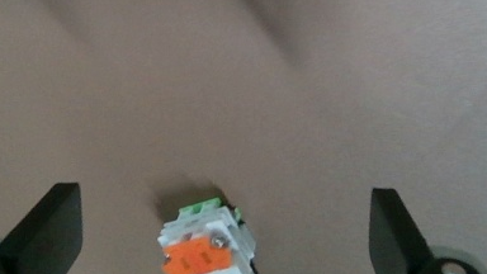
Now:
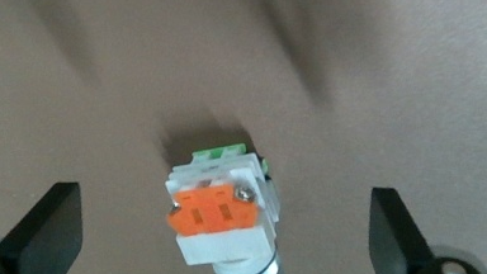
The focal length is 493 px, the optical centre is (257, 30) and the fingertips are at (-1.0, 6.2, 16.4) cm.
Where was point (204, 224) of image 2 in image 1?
[191, 269]
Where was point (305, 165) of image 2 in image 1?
[278, 197]
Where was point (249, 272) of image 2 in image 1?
out of view
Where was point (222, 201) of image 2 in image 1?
[202, 250]
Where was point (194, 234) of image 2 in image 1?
out of view
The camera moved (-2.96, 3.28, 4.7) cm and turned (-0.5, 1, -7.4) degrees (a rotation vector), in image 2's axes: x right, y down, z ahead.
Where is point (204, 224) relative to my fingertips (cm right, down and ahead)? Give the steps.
Same point in image 1: (191, 269)
Lens distortion: small
Without the rotation = (191, 269) rotated by (0.5, -1, 7.4) degrees = (153, 253)
Disparity in x = 153 − 204 = -51 px
Pixels from centre = 153 − 257 = -104 px
Depth = (focal length × move right − pixels from centre × move ahead) ÷ disparity = (493 × (-2.96) − (-104) × 4.7) ÷ (-51) = (-1459.28 − (-488.8)) ÷ (-51) = -970.48 ÷ (-51) = 19.0 cm
Right of the camera = (x − centre x) × depth ÷ focal length = (204 − 257) × 19.0 ÷ 493 = -2.0 cm
Down from the camera = (y − centre y) × depth ÷ focal length = (224 − 30) × 19.0 ÷ 493 = 7.5 cm
From the fingertips = (right, down, depth) − fingertips = (-2.0, 7.5, 19.0) − (-1.0, 6.2, 16.4) = (-1.0, 1.3, 2.6) cm
Between the fingers? no
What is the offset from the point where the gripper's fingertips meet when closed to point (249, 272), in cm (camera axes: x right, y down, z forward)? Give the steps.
Same point in image 1: out of view, so can't triangulate
Depth ≈ 19.8 cm
Right of the camera = (x − centre x) × depth ÷ focal length = (249 − 257) × 19.8 ÷ 493 = -0.3 cm
Down from the camera = (y − centre y) × depth ÷ focal length = (272 − 30) × 19.8 ÷ 493 = 9.7 cm
From the fingertips = (right, down, depth) − fingertips = (-0.3, 9.7, 19.8) − (-1.0, 6.2, 16.4) = (0.7, 3.5, 3.4) cm
Between the fingers? no
